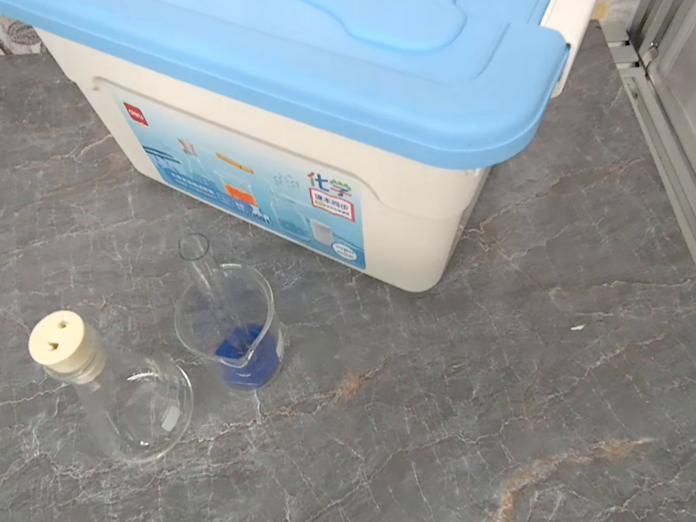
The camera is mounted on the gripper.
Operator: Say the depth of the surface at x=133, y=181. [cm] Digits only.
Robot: 43.2
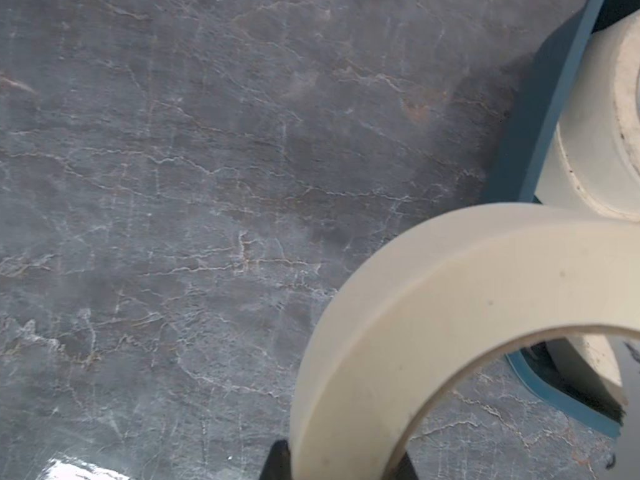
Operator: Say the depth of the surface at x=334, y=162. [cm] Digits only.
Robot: 25.5
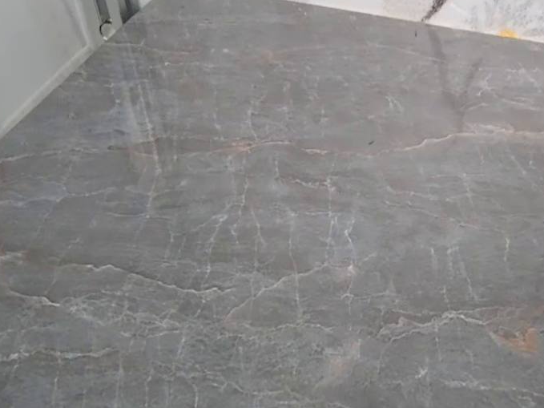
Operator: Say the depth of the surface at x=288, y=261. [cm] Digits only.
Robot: 24.9
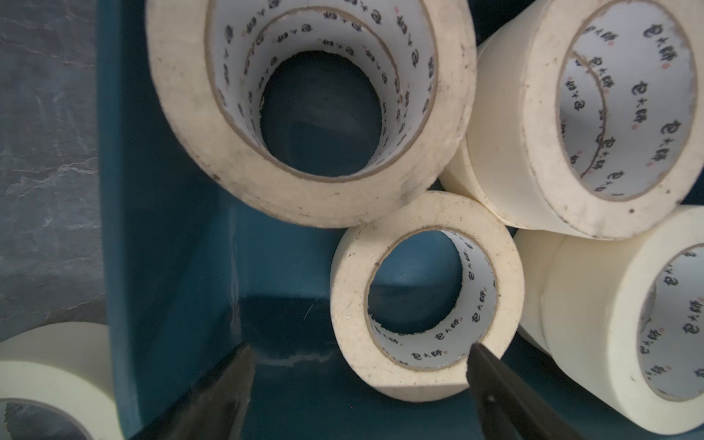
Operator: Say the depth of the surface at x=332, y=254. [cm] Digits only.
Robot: 16.9
